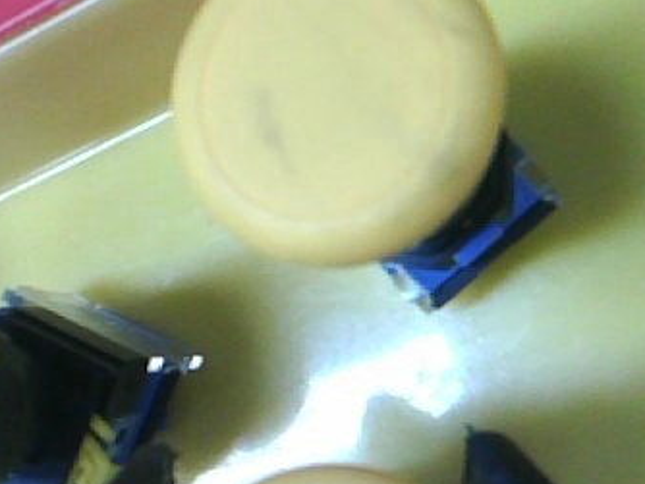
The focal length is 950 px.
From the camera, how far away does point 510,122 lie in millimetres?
173

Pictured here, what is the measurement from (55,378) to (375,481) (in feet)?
0.24

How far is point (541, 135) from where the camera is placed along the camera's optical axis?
172 millimetres

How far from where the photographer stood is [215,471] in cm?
18.1

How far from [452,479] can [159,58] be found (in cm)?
9.5

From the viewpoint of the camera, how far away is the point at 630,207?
166mm

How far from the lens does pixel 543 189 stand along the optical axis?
0.15 m

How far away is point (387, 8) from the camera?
103 millimetres

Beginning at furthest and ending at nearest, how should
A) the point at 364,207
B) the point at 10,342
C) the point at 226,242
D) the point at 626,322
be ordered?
the point at 226,242, the point at 626,322, the point at 10,342, the point at 364,207

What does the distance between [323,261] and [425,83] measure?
22mm

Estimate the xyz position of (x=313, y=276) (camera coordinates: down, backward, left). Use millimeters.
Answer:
(7, -180, 2)

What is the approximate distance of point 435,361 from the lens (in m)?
0.17

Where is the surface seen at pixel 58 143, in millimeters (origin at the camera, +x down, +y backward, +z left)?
(-20, -195, 54)

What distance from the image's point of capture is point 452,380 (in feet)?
0.56

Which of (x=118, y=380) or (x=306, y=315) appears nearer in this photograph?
(x=118, y=380)

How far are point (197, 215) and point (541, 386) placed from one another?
73mm

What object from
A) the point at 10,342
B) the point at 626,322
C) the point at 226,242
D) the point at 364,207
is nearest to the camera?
the point at 364,207

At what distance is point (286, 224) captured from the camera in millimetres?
104

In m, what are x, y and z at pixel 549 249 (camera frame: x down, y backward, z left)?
(0.001, -0.169, -0.040)

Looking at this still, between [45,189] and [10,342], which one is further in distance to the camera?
[45,189]

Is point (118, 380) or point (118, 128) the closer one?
point (118, 380)
